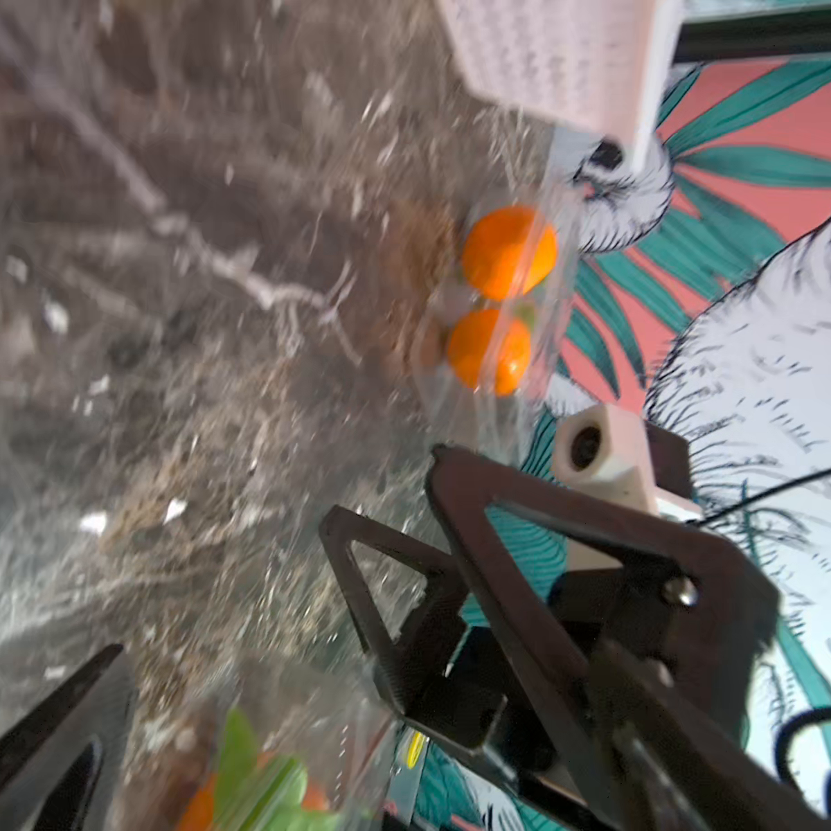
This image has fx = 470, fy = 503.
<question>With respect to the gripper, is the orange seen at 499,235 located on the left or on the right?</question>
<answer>right</answer>
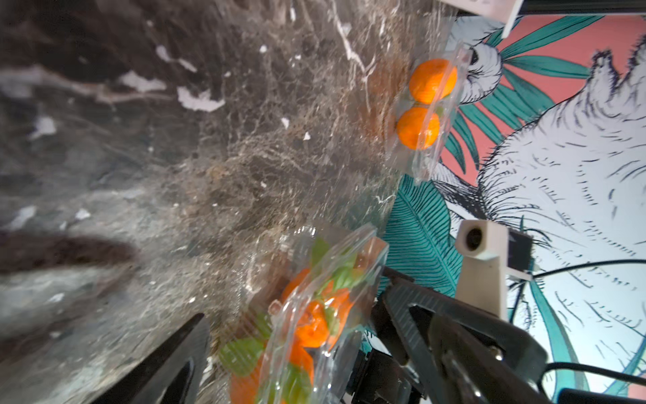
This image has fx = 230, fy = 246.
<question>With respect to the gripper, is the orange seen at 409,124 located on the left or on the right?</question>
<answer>right</answer>
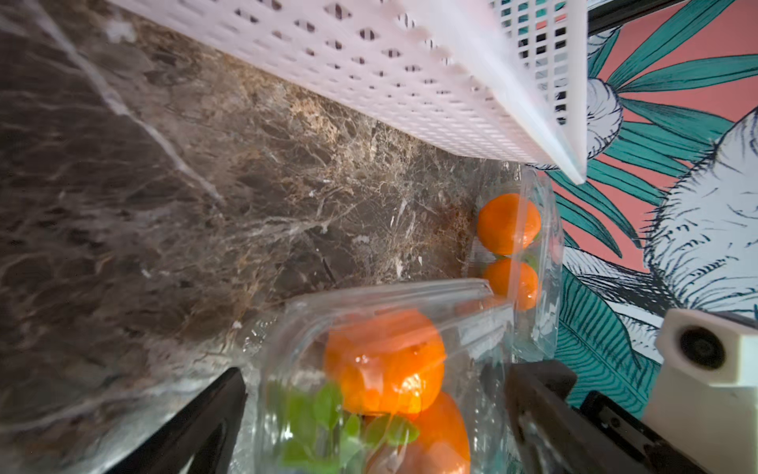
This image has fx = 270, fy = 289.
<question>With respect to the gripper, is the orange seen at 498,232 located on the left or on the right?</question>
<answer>right</answer>
